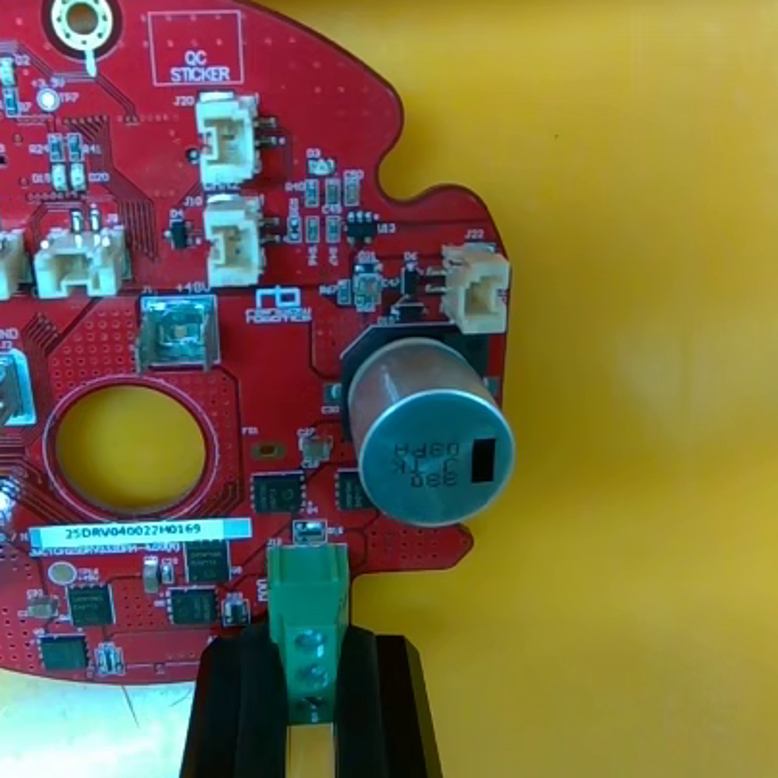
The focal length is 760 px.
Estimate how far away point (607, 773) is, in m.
0.12
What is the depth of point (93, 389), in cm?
9.2
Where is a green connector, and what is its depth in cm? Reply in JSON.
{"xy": [305, 607], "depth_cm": 9.3}
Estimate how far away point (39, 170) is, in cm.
8.3
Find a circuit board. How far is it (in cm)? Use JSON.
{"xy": [162, 341], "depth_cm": 8.8}
